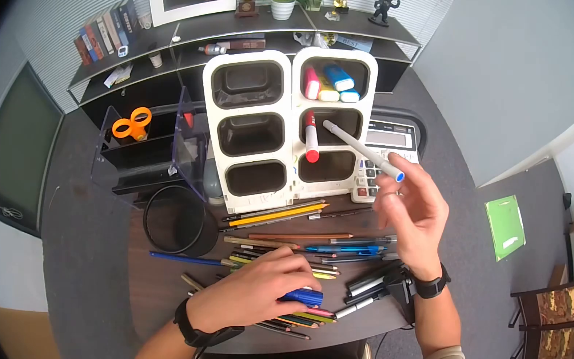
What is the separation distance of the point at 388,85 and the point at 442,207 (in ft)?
4.657

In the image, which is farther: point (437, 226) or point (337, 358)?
point (337, 358)

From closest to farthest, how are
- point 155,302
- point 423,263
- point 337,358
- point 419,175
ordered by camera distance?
point 419,175, point 423,263, point 155,302, point 337,358

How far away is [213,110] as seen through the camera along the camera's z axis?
0.832 ft

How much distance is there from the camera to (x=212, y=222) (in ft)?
1.132

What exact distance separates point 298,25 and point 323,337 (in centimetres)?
126.8

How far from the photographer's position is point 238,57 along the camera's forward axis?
22.6 cm

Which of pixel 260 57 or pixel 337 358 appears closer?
pixel 260 57

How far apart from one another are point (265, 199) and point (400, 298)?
0.259m

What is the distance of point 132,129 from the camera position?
0.235 metres

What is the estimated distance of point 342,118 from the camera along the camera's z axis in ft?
1.133

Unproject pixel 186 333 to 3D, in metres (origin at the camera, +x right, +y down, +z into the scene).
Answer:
(-0.128, 0.184, 0.205)

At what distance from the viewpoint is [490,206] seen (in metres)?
1.206

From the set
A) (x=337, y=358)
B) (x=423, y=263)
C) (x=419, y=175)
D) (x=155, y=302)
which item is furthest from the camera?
(x=337, y=358)

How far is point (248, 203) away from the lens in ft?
1.110

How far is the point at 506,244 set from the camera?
1.103m

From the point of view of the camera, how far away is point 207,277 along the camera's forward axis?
31.1 centimetres

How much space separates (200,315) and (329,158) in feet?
1.030

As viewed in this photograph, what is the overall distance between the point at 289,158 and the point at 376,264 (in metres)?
0.230

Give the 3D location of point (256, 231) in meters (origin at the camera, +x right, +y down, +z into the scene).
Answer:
(-0.049, 0.081, 0.346)

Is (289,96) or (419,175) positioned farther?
(289,96)

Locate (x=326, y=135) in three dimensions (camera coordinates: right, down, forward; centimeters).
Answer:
(5.6, -6.3, 31.6)

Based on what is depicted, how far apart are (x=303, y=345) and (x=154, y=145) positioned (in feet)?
1.456
